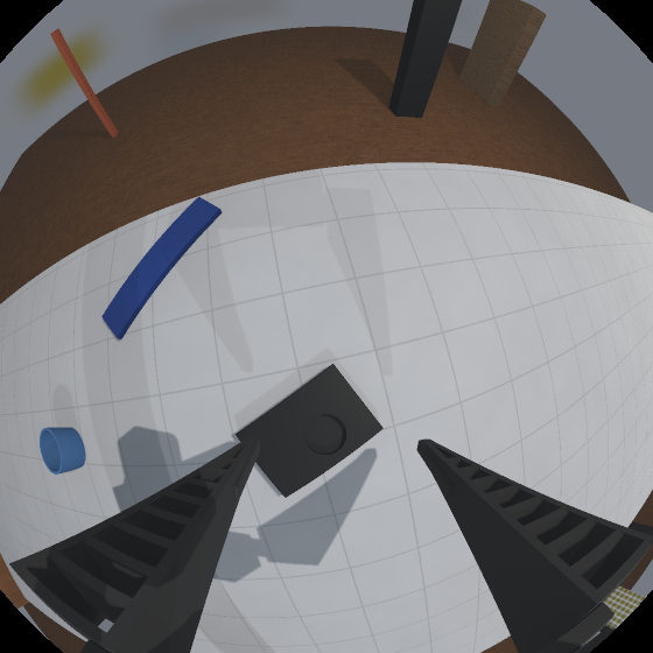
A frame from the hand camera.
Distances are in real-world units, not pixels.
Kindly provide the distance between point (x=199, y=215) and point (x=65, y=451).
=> 20 centimeters
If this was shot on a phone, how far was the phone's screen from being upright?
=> 77°
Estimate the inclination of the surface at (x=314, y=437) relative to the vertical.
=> 89°
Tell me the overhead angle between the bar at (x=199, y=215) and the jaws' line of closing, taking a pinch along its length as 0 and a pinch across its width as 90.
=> 56°
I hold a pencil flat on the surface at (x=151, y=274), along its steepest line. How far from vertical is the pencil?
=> 89°
